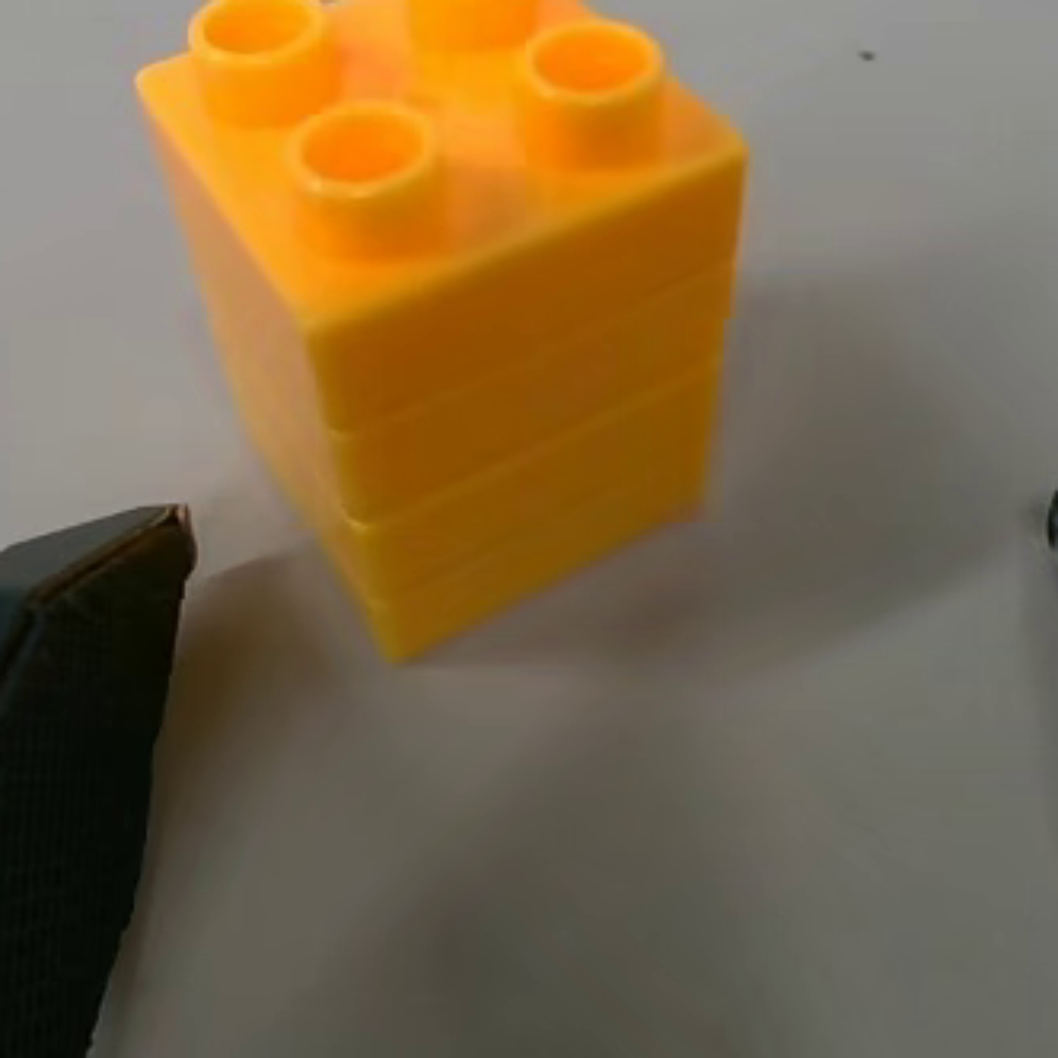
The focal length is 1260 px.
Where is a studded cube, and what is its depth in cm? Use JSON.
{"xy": [447, 282], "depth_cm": 7.7}
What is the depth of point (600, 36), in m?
0.085
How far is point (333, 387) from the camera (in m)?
0.078
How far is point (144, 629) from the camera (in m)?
0.090
